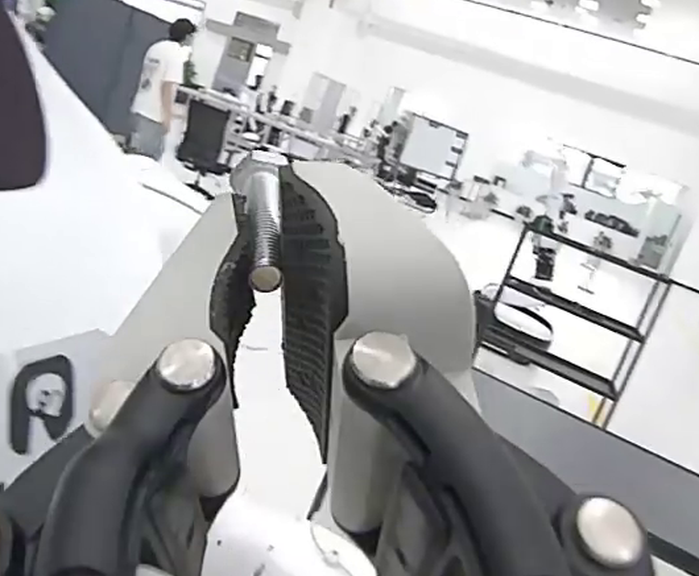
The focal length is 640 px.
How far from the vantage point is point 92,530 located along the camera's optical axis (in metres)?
0.069

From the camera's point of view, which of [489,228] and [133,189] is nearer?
[133,189]

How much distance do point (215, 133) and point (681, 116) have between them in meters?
5.139

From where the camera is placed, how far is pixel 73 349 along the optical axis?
9.74 inches

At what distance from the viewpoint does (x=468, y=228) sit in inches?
255.87

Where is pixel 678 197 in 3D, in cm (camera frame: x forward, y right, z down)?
(708.2, 361.8, -101.4)

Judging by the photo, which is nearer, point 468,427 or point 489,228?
point 468,427

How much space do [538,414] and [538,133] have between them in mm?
6463

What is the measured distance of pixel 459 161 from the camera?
6.438 metres

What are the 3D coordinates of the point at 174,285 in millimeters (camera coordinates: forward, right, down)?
(106, -30, -1)

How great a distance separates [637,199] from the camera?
278.17 inches

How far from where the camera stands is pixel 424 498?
0.084 metres

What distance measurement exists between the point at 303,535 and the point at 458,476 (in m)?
0.563

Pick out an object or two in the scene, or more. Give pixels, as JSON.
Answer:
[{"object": "threaded metal bolt", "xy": [263, 241]}]

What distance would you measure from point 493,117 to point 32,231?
740.5cm

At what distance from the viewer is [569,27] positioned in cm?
697.2

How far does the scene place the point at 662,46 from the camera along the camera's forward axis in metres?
6.937
